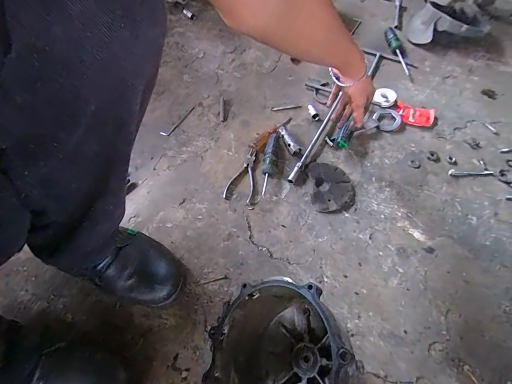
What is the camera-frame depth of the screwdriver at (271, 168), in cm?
58.8
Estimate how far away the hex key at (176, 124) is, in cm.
66.1
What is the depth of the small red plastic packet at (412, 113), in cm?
67.2
